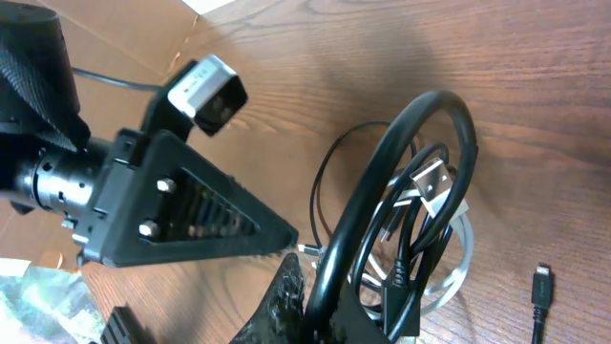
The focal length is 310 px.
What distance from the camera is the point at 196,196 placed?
0.503 ft

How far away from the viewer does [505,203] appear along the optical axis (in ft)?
0.82

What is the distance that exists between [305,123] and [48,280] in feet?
2.75

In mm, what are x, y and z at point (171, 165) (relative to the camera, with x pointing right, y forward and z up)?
(-61, 144, 2)

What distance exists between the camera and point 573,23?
0.869 ft

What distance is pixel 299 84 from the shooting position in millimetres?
485

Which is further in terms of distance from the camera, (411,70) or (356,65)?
(356,65)

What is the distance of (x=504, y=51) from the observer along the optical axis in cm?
29.5

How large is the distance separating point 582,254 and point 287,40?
0.50 metres

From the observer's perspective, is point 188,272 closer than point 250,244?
No

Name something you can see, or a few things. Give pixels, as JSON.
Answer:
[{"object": "white cable strand", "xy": [465, 257]}]

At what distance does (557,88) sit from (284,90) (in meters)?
0.35

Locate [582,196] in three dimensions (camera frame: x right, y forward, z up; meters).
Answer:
(0.201, 0.220, -0.019)

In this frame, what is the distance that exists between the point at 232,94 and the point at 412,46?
257 mm

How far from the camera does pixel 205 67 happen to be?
19.7 centimetres

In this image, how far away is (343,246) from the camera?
0.07 metres

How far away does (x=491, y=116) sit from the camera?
28.1 centimetres

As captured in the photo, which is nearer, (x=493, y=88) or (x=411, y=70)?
(x=493, y=88)
